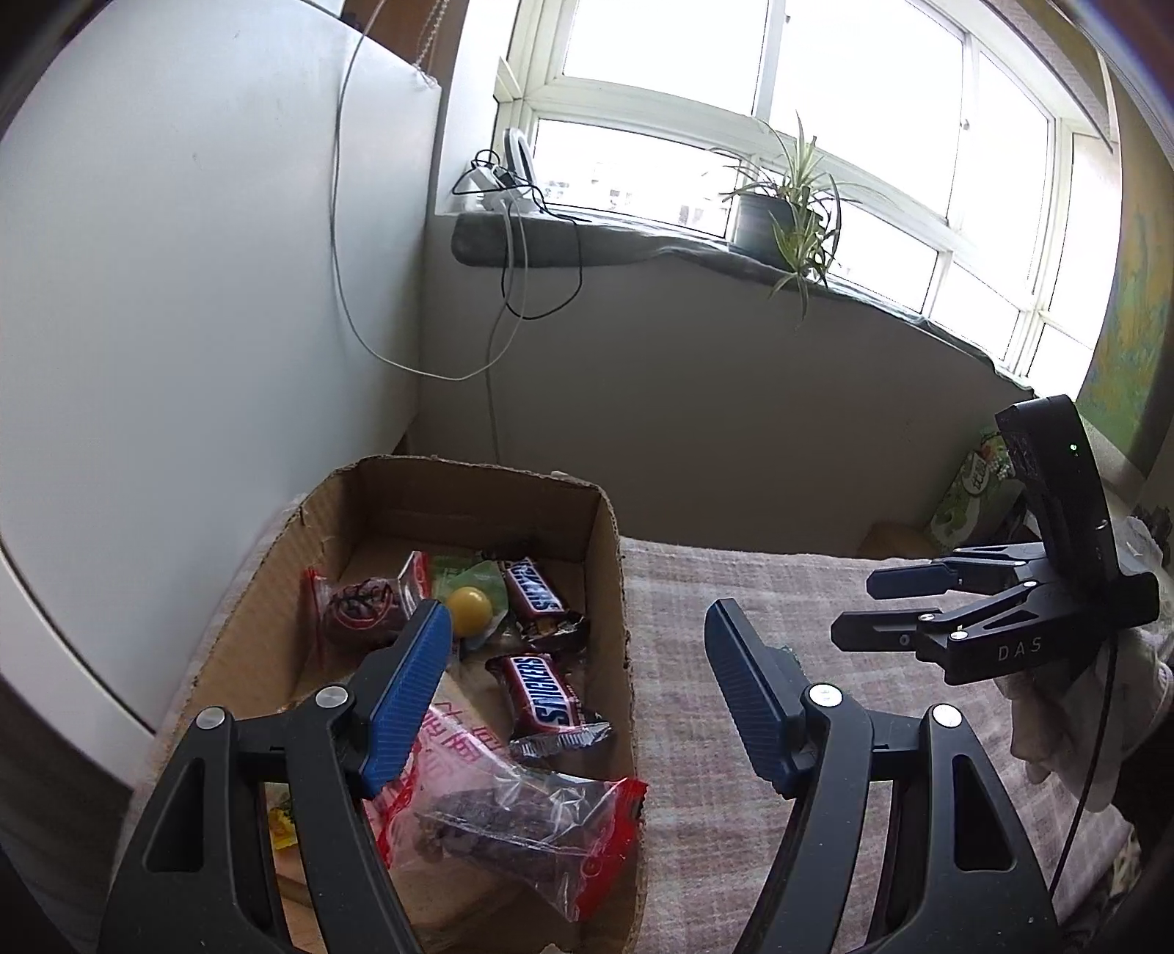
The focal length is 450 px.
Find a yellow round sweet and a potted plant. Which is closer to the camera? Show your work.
Yellow round sweet: at (470, 610), depth: about 22.8 cm
Potted plant: at (789, 213), depth: about 48.2 cm
Comparison: 22.8 < 48.2
Answer: yellow round sweet
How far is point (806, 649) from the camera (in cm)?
26.6
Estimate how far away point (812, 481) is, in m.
0.783
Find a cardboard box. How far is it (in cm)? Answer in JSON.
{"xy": [381, 508], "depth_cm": 28.1}
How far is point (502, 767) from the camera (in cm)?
14.0
